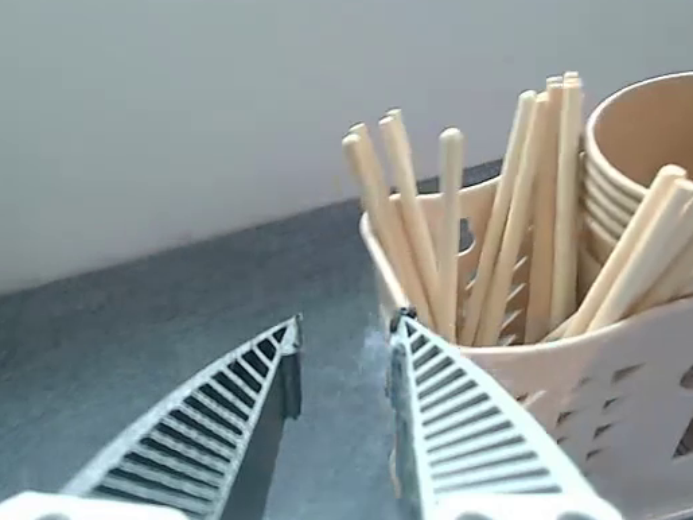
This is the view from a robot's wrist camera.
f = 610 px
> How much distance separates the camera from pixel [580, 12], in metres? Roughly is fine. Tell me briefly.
About 0.45 m from the camera.
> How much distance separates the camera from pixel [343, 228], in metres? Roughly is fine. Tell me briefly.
About 0.47 m from the camera.
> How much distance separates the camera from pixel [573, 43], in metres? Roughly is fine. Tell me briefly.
About 0.46 m from the camera.
